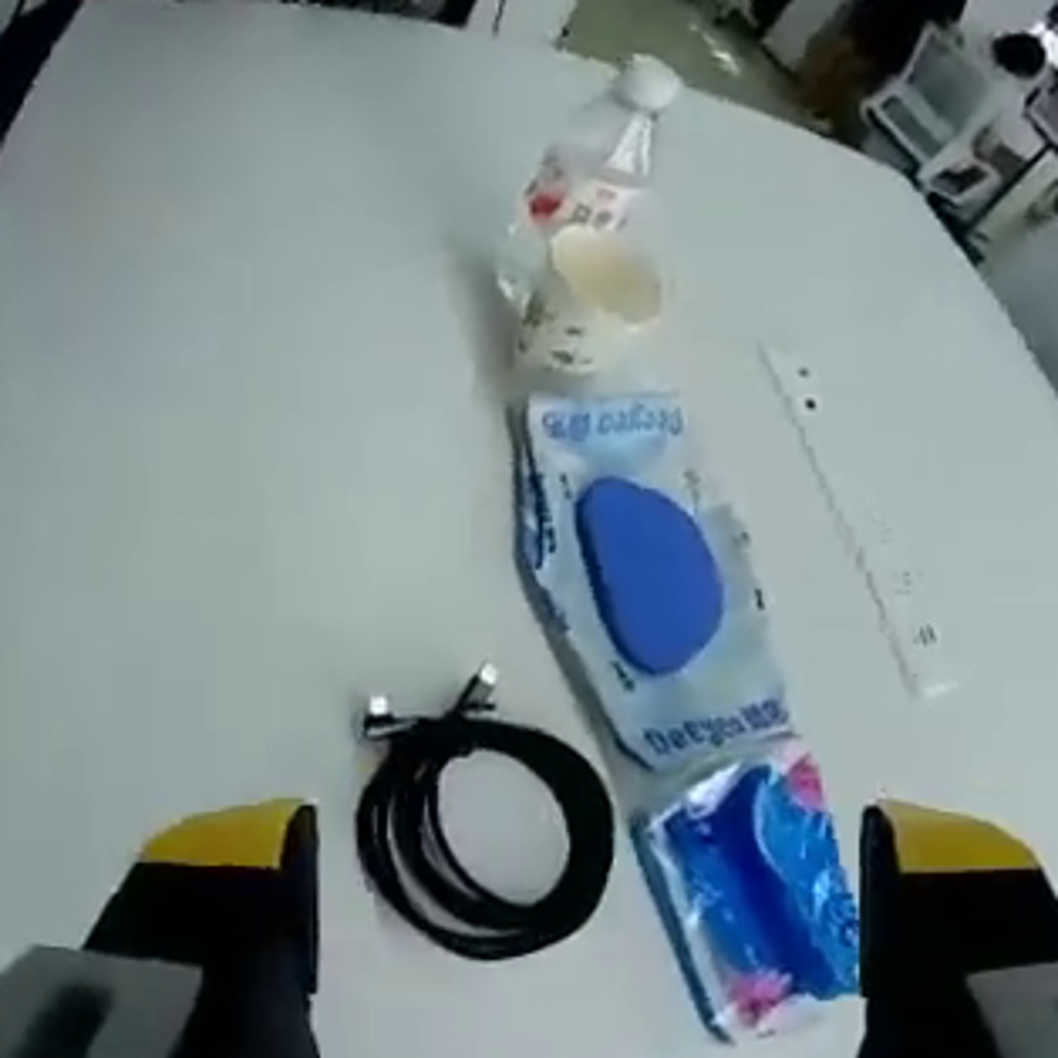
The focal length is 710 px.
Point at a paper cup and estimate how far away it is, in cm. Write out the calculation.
Location: (598, 294)
Opposite edges: (532, 289), (653, 320)
Apparent size = sqrt((653 - 532)^2 + (320 - 289)^2) = 125 px
True size: about 6.8 cm
Distance from the camera = focal length * true size / apparent size = 710 * 6.8 / 125 = 38.6 cm
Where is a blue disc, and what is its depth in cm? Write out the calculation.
Location: (651, 564)
Opposite edges: (604, 480), (693, 658)
Apparent size = sqrt((693 - 604)^2 + (658 - 480)^2) = 199 px
True size: about 10.7 cm
Distance from the camera = focal length * true size / apparent size = 710 * 10.7 / 199 = 38.2 cm
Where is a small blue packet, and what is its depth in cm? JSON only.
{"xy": [742, 860], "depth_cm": 29.7}
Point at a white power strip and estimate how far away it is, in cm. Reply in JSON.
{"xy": [914, 625], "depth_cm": 45.6}
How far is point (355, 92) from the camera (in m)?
0.509
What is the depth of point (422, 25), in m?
0.623
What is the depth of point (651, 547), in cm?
37.7
